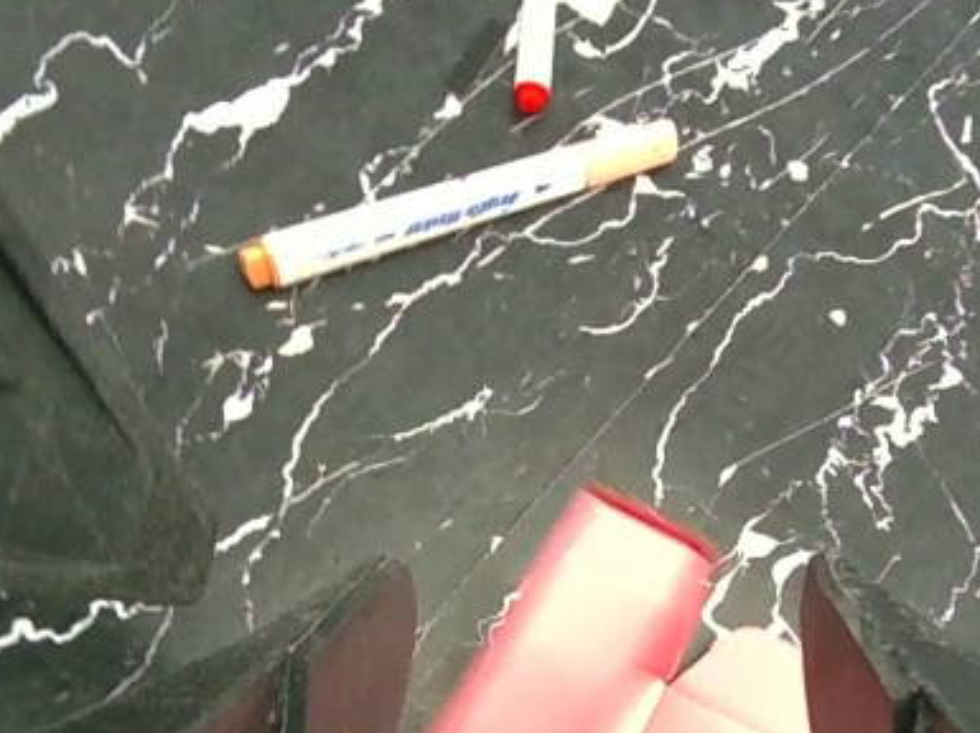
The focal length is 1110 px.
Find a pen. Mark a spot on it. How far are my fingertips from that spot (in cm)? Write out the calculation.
Where the fingertips would meet: pixel (600, 580), depth: about 14.9 cm
Pen: pixel (337, 240), depth: about 27.2 cm
Forward = object depth - fingertip depth = 27.2 - 14.9 = 12.3 cm
Right of the fingertips: about -7.1 cm
Down from the fingertips: about -6.9 cm
Straight-line distance = sqrt(forward^2 + right^2 + down^2) = sqrt(12.3^2 + (-7.1)^2 + (-6.9)^2) = 15.8 cm
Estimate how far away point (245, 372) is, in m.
0.264
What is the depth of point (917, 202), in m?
0.337
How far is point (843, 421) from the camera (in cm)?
30.3
